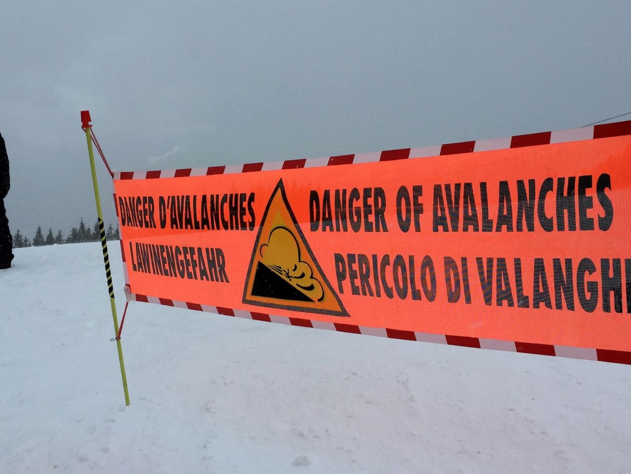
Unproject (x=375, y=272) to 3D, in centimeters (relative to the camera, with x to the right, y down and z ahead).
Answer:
(48, 29, 337)

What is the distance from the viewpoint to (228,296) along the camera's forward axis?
4.04m

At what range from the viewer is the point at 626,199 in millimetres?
2650

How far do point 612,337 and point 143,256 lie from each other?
4236 millimetres

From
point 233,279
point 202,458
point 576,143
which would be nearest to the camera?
point 576,143

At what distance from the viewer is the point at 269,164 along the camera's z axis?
3.67m

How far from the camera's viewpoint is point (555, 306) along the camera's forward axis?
2.87 meters

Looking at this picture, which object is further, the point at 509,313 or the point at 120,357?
the point at 120,357

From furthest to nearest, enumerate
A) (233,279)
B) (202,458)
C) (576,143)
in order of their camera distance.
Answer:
(233,279) > (202,458) > (576,143)

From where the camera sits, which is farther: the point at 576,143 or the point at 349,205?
the point at 349,205

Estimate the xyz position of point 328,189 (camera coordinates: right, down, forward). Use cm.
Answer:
(11, -39, 344)

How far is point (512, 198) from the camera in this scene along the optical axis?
114 inches

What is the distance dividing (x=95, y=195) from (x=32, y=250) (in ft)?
26.5

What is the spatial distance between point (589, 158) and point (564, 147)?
0.16 metres

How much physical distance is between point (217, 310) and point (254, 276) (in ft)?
2.01

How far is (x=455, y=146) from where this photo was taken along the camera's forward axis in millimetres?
3044

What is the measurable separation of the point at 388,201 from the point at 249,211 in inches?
50.4

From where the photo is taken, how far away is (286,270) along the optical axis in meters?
3.70

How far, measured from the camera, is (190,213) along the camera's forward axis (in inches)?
163

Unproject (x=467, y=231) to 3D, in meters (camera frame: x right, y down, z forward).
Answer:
(1.10, -0.04, 3.04)

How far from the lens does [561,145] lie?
109 inches

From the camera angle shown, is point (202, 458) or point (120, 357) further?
point (120, 357)

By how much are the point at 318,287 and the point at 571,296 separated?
1867 millimetres
